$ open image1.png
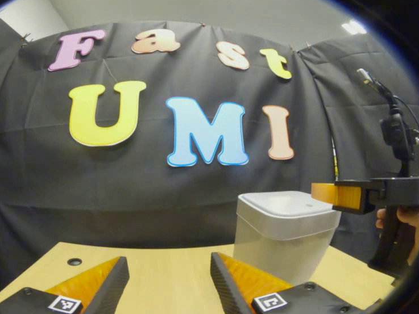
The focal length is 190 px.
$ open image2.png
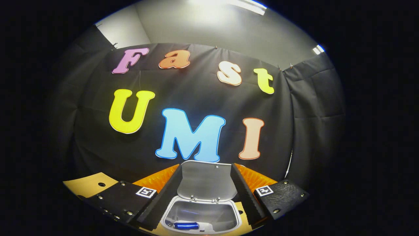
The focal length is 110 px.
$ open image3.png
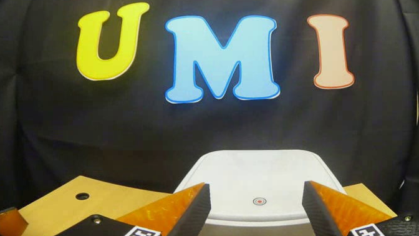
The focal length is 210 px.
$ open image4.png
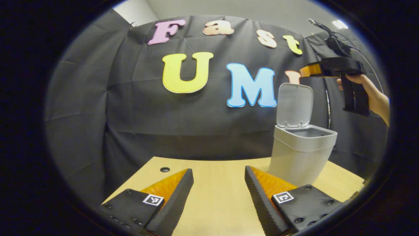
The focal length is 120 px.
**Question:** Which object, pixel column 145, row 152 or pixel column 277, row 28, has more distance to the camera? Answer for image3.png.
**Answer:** pixel column 145, row 152

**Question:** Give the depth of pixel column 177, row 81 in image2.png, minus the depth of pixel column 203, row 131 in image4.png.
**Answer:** -16.5 cm

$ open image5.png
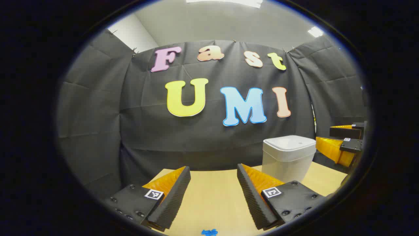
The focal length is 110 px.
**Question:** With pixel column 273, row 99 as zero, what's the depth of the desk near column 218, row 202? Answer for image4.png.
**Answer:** -40.8 cm

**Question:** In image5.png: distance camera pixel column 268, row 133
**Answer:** 78.0 cm

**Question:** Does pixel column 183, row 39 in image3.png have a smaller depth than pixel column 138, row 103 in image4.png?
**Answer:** yes

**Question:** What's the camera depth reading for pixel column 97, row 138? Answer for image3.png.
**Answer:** 64.2 cm

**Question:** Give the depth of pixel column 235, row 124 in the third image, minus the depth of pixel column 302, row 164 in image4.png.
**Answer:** 34.2 cm

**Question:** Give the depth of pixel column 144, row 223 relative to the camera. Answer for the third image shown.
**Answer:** 9.3 cm

